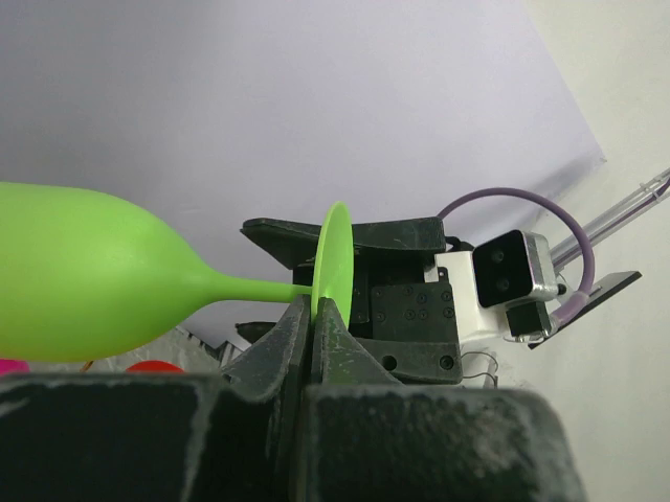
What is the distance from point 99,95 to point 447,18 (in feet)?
1.937

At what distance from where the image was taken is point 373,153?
76.4 centimetres

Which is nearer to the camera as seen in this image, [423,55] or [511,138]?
[423,55]

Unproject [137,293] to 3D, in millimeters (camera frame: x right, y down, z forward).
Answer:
(-77, 15, 159)

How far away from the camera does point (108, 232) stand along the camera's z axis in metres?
0.156

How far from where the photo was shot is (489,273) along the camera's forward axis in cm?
25.6

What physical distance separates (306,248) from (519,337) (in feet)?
0.448

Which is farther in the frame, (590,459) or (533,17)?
(590,459)

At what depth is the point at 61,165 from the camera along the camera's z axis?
2.386 ft

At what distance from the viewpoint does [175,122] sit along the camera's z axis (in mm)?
702

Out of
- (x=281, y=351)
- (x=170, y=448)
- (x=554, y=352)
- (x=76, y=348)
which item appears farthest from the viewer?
(x=554, y=352)

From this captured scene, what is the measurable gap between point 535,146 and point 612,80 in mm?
177

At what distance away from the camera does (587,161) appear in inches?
32.37

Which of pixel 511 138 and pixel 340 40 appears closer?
pixel 340 40

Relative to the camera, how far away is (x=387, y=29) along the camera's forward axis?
2.183ft

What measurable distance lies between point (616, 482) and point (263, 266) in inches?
53.09

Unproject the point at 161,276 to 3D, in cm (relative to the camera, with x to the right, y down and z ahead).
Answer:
(-7.0, 0.9, 16.5)

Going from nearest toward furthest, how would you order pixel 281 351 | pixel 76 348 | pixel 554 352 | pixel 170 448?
pixel 170 448 → pixel 281 351 → pixel 76 348 → pixel 554 352

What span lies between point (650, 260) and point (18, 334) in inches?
47.23

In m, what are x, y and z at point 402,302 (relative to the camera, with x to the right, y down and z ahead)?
(0.042, 0.030, 0.249)

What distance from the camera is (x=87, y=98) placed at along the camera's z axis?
67.8 cm

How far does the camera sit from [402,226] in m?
0.243

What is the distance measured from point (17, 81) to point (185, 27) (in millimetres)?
296
